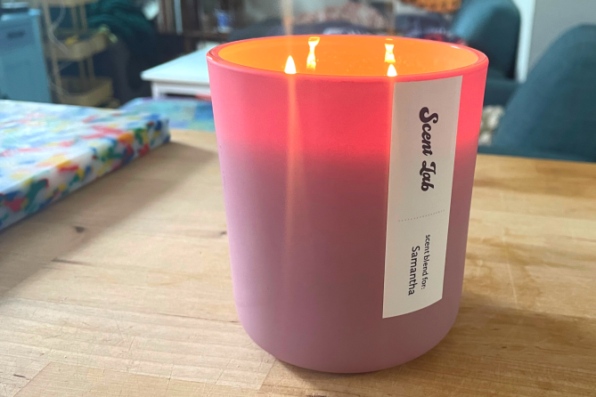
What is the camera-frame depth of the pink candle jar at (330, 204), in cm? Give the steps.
Edges: (347, 35), (347, 372)
Actual size across the line of sight ~ 15.6 cm
Size in the image = 372 - 35 = 337 px
Focal length ~ 510 px
Depth = focal length * actual size / size in the image = 510 * 15.6 / 337 = 23.6 cm
